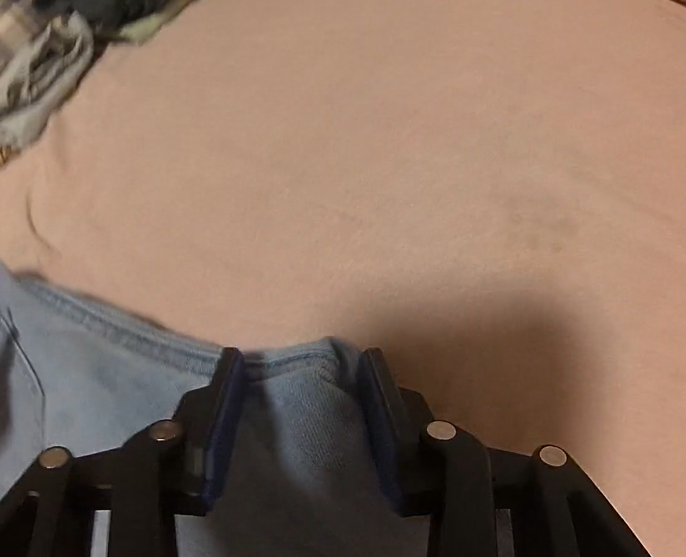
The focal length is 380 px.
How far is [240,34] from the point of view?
0.736 ft

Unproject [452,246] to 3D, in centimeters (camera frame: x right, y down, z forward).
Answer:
(3.8, -1.1, 12.7)

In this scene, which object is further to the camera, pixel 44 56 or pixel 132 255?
pixel 44 56

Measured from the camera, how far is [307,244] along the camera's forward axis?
140mm

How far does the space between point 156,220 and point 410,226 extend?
115 millimetres

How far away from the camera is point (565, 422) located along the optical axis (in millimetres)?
96

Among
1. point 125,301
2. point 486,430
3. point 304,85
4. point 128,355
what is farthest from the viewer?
point 304,85

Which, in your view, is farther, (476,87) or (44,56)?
(44,56)

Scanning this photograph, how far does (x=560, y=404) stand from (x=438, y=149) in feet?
0.343

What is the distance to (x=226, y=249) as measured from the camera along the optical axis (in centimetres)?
14.6

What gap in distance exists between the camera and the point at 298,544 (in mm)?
91

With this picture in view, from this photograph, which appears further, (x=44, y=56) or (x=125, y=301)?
(x=44, y=56)

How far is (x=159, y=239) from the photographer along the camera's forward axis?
0.157m

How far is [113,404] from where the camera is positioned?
0.385 ft

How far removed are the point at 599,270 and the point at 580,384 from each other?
4.0 centimetres

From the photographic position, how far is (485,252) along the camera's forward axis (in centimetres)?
12.4

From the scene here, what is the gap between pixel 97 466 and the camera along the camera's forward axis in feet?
0.207

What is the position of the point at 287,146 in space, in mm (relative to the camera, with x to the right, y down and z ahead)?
(-24, -59, 163)

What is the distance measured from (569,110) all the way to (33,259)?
0.978ft

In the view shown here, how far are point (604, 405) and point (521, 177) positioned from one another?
88mm

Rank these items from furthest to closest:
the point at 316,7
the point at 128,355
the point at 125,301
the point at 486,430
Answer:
the point at 316,7, the point at 125,301, the point at 128,355, the point at 486,430

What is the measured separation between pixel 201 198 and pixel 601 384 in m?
0.173

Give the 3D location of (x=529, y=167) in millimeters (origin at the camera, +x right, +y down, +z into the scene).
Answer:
(74, -42, 133)
